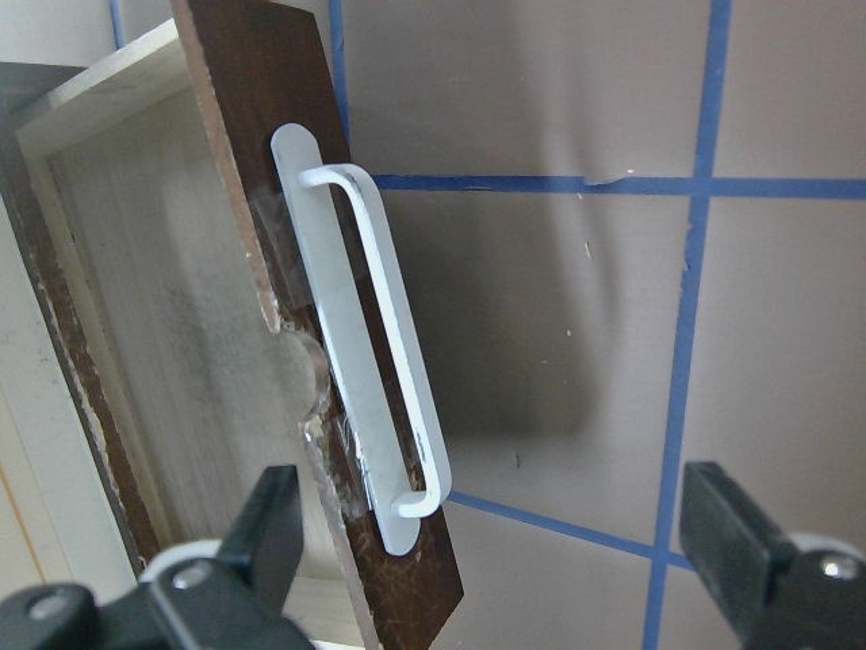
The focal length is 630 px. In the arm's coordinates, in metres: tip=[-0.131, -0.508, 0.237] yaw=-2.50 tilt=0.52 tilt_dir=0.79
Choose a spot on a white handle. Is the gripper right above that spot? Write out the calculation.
White handle: at (305, 176)
Spot straight below the gripper: (679, 287)
Offset right in the picture ≈ -0.124 m
Offset up in the picture ≈ 0.069 m
Picture right, in the arm's axes = (cos(yaw), sin(yaw)) = (cos(-2.50), sin(-2.50)) = (-0.801, -0.598)
Picture up, in the arm's axes = (-sin(yaw), cos(yaw)) = (0.598, -0.801)
Move = offset right × picture right + offset up × picture up = -0.124 × (-0.801, -0.598) + 0.069 × (0.598, -0.801) = (0.141, 0.019) m
Target = tip + move = (-0.131, -0.508) + (0.141, 0.019) = (0.010, -0.489) m
Distance to move = √(0.141² + 0.019²) = 0.142 m
Lined up (within 0.02 m)? 0.142 ≥ 0.02, so no
